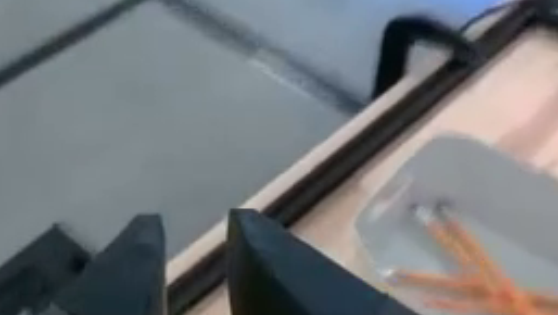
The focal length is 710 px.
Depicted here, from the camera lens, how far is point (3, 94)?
6.477 ft

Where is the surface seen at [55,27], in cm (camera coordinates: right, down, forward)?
(-72.6, -42.5, 219.3)

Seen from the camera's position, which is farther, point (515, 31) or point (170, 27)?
point (170, 27)

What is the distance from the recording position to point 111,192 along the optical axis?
172.8cm

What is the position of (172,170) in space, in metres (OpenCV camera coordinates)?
(-0.274, 0.033, 1.783)

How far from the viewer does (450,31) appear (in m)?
0.73

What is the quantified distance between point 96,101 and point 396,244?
1496 millimetres

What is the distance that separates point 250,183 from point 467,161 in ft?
3.91

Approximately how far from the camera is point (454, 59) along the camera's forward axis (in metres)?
0.75

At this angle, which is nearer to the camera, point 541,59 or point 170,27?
point 541,59

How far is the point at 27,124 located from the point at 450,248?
60.67 inches

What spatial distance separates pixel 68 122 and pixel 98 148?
14.8 cm

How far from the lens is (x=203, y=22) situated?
2204 mm

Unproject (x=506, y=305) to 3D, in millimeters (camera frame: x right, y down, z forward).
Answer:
(162, 108, 570)

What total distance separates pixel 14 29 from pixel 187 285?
6.173ft

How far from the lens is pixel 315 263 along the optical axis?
0.293 feet

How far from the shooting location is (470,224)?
624mm

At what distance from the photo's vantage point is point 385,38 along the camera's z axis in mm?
776

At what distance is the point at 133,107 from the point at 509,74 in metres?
1.34

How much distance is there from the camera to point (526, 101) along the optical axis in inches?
28.78

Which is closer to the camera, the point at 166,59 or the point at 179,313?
the point at 179,313

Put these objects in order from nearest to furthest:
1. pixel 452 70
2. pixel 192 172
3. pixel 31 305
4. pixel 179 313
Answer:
pixel 179 313 < pixel 452 70 < pixel 31 305 < pixel 192 172

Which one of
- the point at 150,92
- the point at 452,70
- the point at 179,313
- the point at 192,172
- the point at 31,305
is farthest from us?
the point at 150,92
